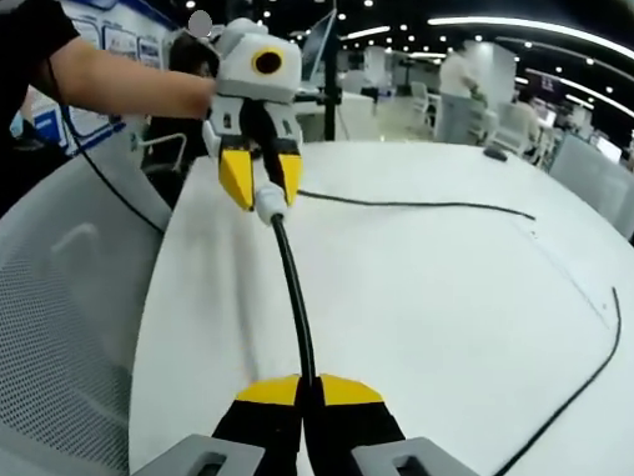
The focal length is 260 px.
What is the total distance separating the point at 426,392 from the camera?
16.9cm

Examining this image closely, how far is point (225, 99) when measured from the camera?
220 millimetres

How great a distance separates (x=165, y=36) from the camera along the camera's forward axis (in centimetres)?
246.9

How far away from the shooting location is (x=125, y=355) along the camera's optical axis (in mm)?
193

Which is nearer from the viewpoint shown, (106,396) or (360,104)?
(106,396)

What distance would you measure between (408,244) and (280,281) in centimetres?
17.0

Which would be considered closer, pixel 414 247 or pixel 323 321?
pixel 323 321

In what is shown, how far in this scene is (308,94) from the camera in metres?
0.65

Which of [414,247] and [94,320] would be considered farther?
[414,247]

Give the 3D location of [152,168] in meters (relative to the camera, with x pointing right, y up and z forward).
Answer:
(-0.984, 0.436, 1.345)

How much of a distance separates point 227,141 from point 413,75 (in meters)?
5.71

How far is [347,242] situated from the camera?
1.072ft

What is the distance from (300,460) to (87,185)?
37.3cm

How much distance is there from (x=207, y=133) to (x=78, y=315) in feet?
0.69

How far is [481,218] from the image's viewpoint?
39.0cm

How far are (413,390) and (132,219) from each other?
1.280ft

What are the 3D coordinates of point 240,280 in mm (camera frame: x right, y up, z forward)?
(-81, -45, 271)

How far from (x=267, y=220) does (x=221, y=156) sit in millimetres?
69

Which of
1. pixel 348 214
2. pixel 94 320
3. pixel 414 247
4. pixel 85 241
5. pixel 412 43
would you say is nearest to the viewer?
pixel 94 320

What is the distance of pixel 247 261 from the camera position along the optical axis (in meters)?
0.30

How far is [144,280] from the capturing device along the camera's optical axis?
0.28 m

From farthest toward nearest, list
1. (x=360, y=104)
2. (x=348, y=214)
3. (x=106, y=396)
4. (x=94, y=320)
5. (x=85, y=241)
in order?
(x=360, y=104) > (x=348, y=214) > (x=85, y=241) > (x=94, y=320) > (x=106, y=396)

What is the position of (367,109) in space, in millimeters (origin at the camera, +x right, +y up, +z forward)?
(399, 983, 1839)
